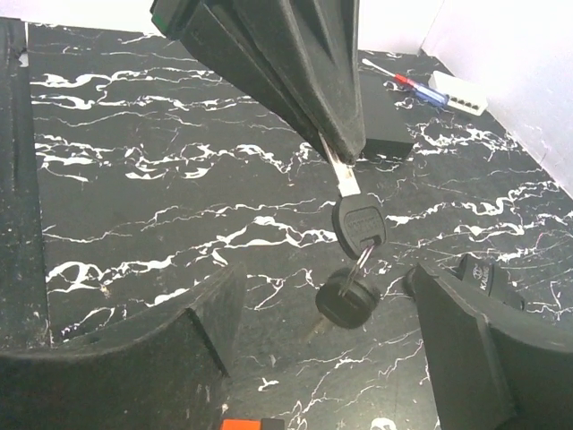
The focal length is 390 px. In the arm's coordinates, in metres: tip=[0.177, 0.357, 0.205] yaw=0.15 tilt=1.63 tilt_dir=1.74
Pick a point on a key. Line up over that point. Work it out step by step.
Key: at (360, 224)
Where the gripper would land: (315, 264)
Offset right in the picture ≈ 0.010 m
Offset up in the picture ≈ 0.006 m
Picture right, in the arm's axes = (cos(yaw), sin(yaw)) = (cos(0.15), sin(0.15)) = (0.989, 0.149)
Picture up, in the arm's axes = (-sin(yaw), cos(yaw)) = (-0.149, 0.989)
Move = offset right · picture right + offset up · picture up = 0.010 · (0.989, 0.149) + 0.006 · (-0.149, 0.989) = (0.009, 0.007) m
New position = tip + move = (0.177, 0.357) + (0.009, 0.007) = (0.186, 0.364) m
Distance to move = √(0.009² + 0.007²) = 0.011 m
Lined up to begin with (within 0.02 m)? 0.011 < 0.02, so yes
